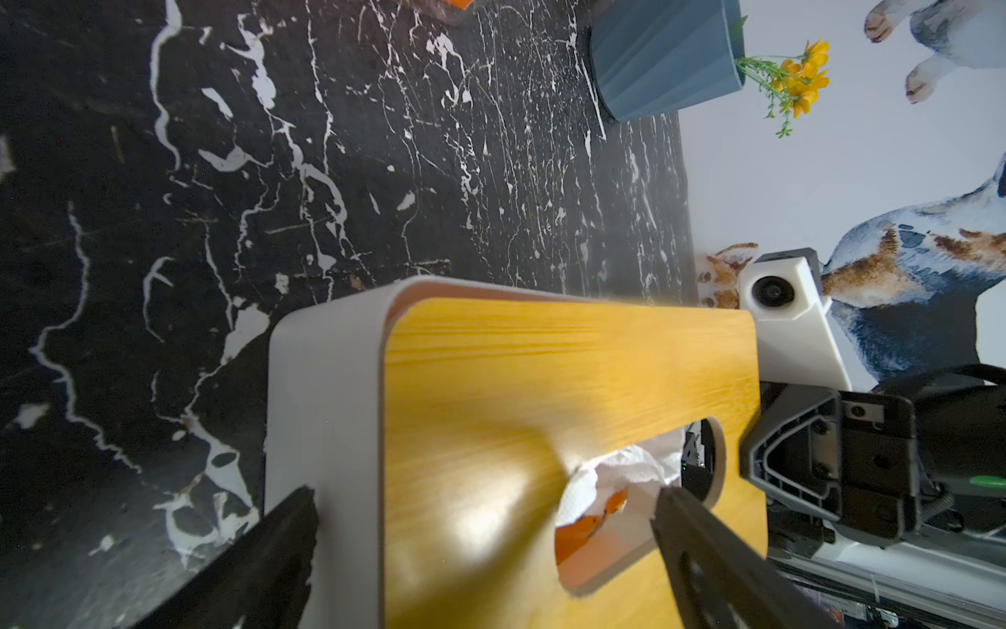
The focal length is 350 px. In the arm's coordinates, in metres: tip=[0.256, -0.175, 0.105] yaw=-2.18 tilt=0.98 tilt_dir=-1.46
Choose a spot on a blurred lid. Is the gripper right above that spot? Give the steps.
Blurred lid: pixel (489, 506)
Where the gripper would land: (492, 506)
Error right in the image ≈ -0.010 m
Error up in the image ≈ 0.005 m
Image right, in the arm's axes = (cos(yaw), sin(yaw)) = (cos(-2.18), sin(-2.18)) = (-0.572, -0.820)
Image up, in the arm's axes = (-sin(yaw), cos(yaw)) = (0.820, -0.572)
Move = error right × image right + error up × image up = -0.010 × (-0.572, -0.820) + 0.005 × (0.820, -0.572) = (0.010, 0.005) m
Goal = tip + move = (0.256, -0.175) + (0.010, 0.005) = (0.266, -0.170) m
Length of the move = √(0.010² + 0.005²) = 0.011 m
Lined up (within 0.02 m)? 0.011 < 0.02, so yes
